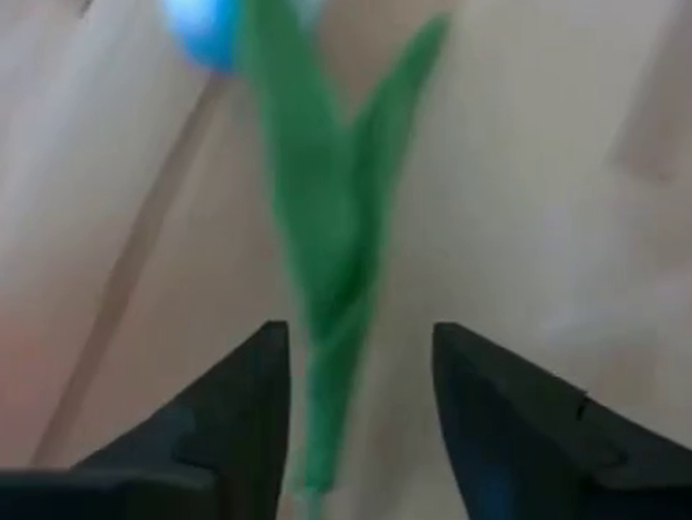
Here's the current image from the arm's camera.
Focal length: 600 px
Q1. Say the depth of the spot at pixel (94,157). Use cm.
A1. Roughly 14.2 centimetres from the viewpoint.

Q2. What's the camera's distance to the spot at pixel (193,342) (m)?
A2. Roughly 0.136 metres from the viewpoint.

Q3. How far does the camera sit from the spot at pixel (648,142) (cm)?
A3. About 13.1 centimetres.

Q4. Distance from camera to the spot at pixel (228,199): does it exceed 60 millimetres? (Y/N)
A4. Y

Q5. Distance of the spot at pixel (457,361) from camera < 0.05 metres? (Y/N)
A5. N

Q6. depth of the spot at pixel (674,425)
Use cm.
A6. It's about 12.6 centimetres away.

